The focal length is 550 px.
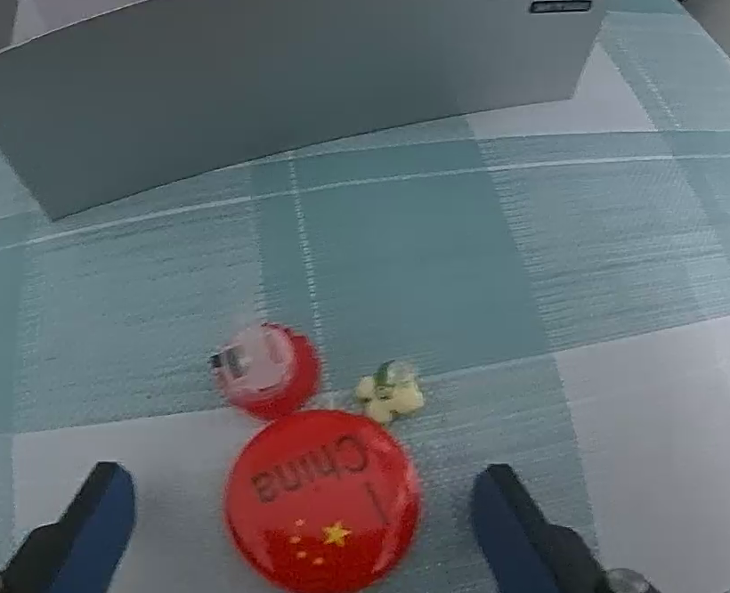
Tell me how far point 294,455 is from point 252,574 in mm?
29

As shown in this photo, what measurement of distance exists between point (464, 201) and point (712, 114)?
0.129 m

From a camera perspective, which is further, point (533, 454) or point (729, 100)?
point (729, 100)

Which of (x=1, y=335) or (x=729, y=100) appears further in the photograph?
(x=729, y=100)

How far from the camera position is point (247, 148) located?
15.4 centimetres

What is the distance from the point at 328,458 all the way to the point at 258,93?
94 mm

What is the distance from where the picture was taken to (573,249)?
15.1 centimetres

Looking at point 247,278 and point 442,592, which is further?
point 247,278

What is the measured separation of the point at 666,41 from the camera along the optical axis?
204 mm

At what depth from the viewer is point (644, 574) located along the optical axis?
0.111m

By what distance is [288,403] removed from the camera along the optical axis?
0.121 metres

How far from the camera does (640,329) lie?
140 millimetres

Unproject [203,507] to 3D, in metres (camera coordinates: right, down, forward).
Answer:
(-0.036, 0.048, 0.115)

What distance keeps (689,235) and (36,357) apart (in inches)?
7.85

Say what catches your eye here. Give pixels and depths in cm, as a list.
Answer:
- little yellow-green charm (389, 392): 12.3 cm
- grey box (276, 67): 13.1 cm
- round red China badge (322, 503): 11.1 cm
- table (614, 280): 14.7 cm

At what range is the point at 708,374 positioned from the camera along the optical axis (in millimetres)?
135

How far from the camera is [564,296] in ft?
0.472

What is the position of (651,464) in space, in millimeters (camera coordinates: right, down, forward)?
(75, 41, 123)
